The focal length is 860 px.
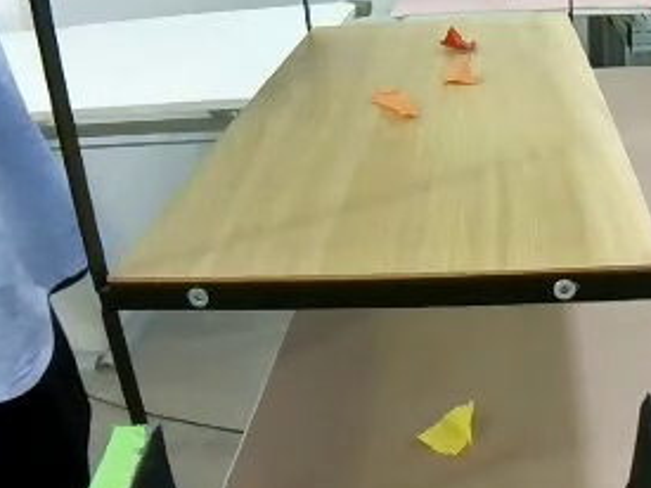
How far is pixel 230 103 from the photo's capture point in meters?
1.083

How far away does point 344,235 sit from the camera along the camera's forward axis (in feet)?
1.043

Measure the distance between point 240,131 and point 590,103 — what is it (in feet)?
0.590

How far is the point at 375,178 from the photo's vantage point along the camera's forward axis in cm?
36.2

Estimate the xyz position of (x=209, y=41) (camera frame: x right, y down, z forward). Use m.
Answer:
(-0.194, -0.334, 1.388)

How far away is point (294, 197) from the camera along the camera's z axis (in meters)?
0.354

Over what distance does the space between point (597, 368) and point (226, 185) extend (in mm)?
255

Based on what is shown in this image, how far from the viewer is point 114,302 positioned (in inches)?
12.18

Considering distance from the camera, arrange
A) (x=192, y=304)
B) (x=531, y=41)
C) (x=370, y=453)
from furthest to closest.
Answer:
(x=531, y=41) > (x=370, y=453) > (x=192, y=304)

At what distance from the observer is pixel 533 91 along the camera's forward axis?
44.9 cm

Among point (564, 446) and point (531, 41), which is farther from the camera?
point (531, 41)

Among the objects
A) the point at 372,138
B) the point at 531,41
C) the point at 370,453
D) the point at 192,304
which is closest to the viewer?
the point at 192,304

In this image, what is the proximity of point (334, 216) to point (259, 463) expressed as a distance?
17.8 centimetres

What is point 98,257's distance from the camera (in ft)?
1.001

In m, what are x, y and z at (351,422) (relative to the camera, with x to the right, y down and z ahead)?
(0.014, 0.100, 0.473)

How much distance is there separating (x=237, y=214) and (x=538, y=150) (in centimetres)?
13.5

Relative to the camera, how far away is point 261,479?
1.439ft

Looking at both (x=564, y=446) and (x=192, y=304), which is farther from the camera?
(x=564, y=446)

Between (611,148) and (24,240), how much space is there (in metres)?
0.421

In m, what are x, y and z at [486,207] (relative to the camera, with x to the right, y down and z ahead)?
(0.061, -0.014, 0.324)

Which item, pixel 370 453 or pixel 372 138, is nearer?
pixel 372 138

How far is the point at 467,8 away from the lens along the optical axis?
6.065 feet

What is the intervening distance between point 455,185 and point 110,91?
0.940 meters
